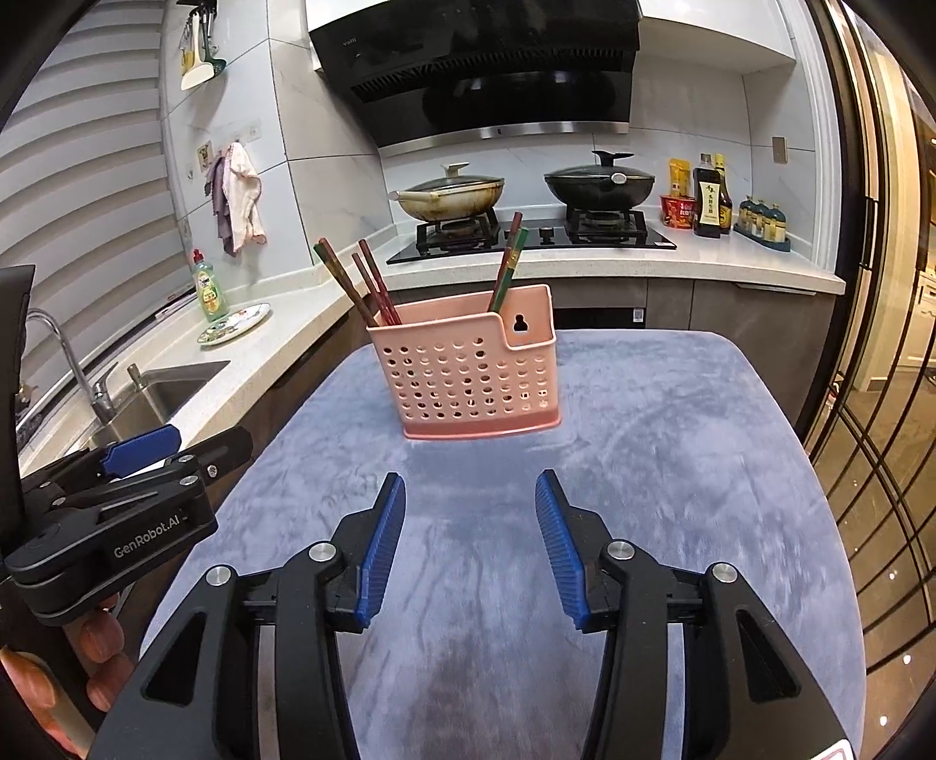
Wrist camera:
Which horizontal direction does the dark brown chopstick located at <323, 249> take toward the blue-grey cloth located at <674, 442> in this image, right or left? Answer in JSON. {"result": "right"}
Horizontal direction for moving the green chopstick located at <521, 235> to the dark brown chopstick located at <323, 249>? (left/right)
Answer in JSON. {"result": "left"}
The pink basket located at <466, 370> is where the dark brown chopstick located at <323, 249> has to end up. Which way does it move, left or right? Answer in JSON. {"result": "right"}
